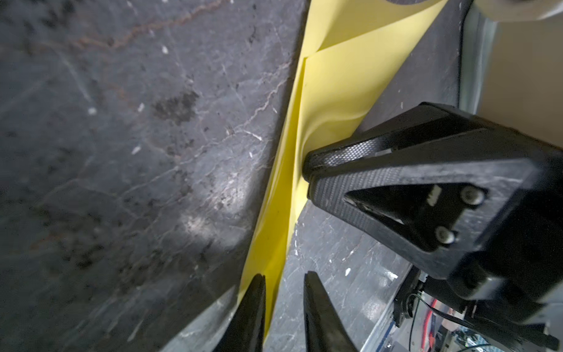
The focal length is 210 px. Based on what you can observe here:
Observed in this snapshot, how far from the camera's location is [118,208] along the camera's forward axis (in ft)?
0.208

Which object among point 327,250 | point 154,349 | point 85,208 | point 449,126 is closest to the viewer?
point 85,208

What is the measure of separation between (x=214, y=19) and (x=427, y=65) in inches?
8.43

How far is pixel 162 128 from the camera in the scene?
2.57 inches

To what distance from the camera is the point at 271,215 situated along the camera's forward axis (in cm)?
10.3

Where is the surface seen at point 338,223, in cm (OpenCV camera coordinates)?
(4.2, 3.2, 15.2)

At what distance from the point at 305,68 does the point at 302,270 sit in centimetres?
11.1

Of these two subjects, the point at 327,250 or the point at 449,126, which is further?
the point at 327,250

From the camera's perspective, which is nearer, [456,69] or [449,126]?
[449,126]

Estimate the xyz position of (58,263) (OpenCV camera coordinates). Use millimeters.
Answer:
(-60, 22, 58)

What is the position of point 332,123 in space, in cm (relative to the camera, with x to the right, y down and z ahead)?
(3.0, -2.8, 11.7)

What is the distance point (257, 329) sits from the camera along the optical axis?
7.5 cm

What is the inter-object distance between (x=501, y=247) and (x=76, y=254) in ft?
0.514

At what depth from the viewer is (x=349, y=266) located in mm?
182

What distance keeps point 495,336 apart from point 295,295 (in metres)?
0.330

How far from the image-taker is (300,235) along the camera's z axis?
0.126m

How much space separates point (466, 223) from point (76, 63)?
0.140m

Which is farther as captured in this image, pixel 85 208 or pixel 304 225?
pixel 304 225

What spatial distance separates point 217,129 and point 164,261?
48 mm

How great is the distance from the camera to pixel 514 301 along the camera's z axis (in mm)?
89

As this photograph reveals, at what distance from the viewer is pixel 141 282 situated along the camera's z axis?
73 millimetres

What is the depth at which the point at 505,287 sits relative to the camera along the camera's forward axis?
91 mm

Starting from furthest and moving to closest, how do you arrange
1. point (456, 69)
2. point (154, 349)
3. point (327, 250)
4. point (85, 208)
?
point (456, 69)
point (327, 250)
point (154, 349)
point (85, 208)
